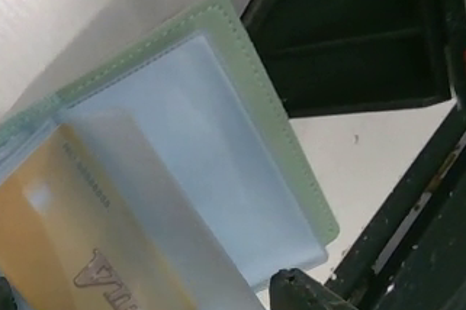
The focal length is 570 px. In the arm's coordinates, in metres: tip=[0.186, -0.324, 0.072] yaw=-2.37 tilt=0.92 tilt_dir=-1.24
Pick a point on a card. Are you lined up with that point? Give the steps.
Card: pixel (58, 232)
Spot straight below the gripper: (109, 268)
Gap right in the picture ≈ -0.016 m
Gap up in the picture ≈ 0.013 m
Picture right, in the arm's axes = (cos(yaw), sin(yaw)) = (cos(-2.37), sin(-2.37)) = (-0.717, -0.697)
Picture up, in the arm's axes = (-sin(yaw), cos(yaw)) = (0.697, -0.717)
Move = gap right · picture right + gap up · picture up = -0.016 · (-0.717, -0.697) + 0.013 · (0.697, -0.717) = (0.021, 0.002) m
Target = tip + move = (0.186, -0.324) + (0.021, 0.002) = (0.207, -0.322) m
Length of the move = √(0.021² + 0.002²) = 0.021 m
Lined up (within 0.02 m)? 0.021 ≥ 0.02, so no
